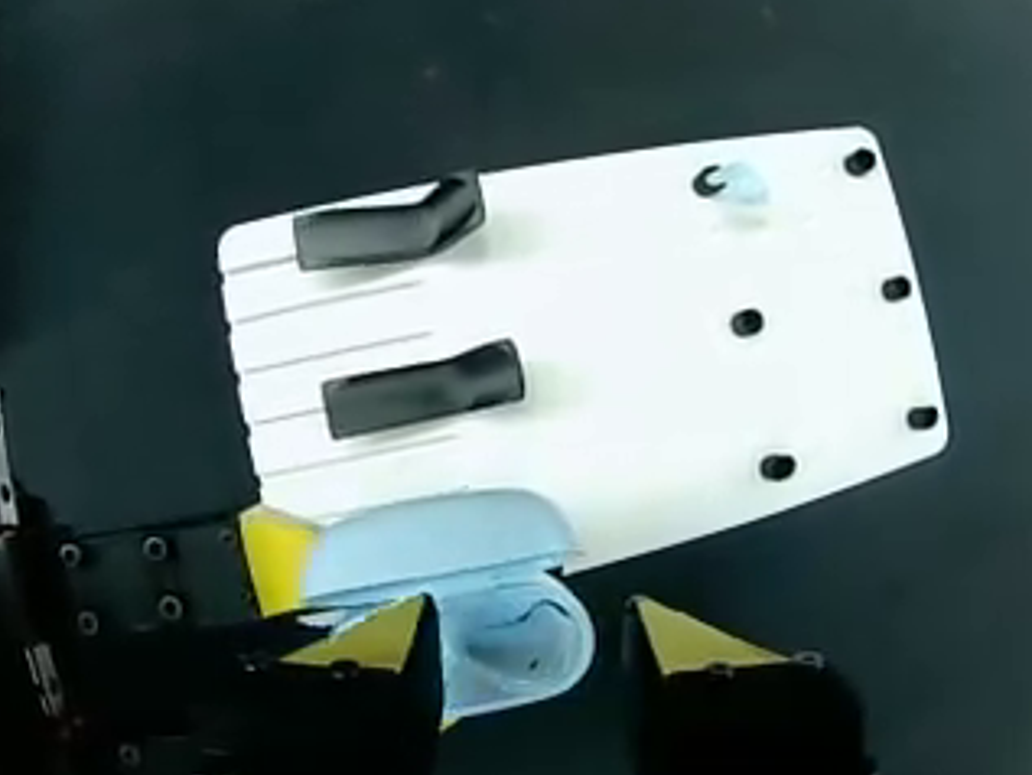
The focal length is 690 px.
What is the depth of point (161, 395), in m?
0.25
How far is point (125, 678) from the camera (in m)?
0.11
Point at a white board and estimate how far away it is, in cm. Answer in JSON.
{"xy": [603, 268], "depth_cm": 26.8}
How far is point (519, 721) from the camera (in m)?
0.25
